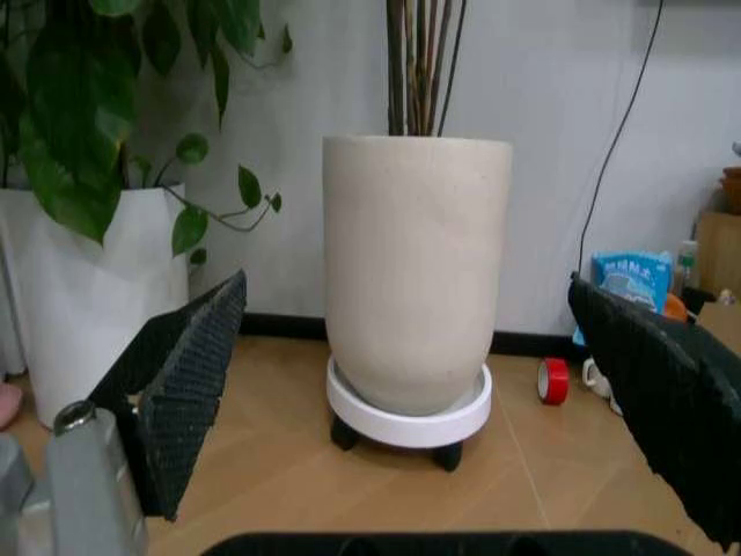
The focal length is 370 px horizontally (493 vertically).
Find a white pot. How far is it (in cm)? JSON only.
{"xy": [415, 205], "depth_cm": 66.3}
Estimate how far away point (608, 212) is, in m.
1.146
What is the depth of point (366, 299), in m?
0.723
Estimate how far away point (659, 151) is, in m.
1.106
